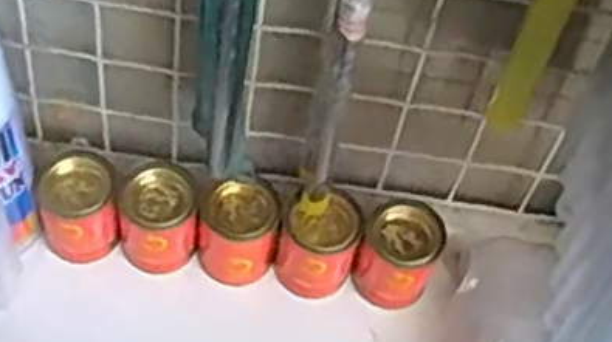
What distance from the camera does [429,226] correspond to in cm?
64.5

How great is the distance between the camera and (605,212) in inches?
17.67

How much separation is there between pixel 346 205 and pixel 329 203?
1.2 cm

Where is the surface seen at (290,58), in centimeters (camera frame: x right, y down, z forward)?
(-1.0, -7.4, 60.6)

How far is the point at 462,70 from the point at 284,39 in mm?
122

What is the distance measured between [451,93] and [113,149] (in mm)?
249

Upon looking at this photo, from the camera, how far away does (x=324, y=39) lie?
23.46 inches

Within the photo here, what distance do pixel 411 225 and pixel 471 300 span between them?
0.223 ft

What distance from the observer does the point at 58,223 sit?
638mm

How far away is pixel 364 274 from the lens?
662mm

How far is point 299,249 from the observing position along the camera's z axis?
644 mm

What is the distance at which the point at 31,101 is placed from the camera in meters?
0.660

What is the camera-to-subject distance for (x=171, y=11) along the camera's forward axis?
573 mm

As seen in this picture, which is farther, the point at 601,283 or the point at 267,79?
the point at 267,79

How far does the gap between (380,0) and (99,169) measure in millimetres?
224

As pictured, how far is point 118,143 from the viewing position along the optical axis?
2.247 ft

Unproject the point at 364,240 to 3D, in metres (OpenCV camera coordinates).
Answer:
(0.042, 0.049, 0.657)

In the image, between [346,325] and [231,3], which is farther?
[346,325]

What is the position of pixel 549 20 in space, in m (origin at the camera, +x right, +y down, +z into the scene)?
(0.127, -0.079, 0.492)

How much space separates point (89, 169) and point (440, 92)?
0.249 m

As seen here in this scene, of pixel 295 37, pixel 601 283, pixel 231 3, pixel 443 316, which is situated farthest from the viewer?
pixel 443 316

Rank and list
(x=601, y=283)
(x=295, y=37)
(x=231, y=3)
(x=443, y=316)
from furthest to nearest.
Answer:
(x=443, y=316) → (x=295, y=37) → (x=231, y=3) → (x=601, y=283)

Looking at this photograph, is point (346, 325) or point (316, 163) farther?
point (346, 325)
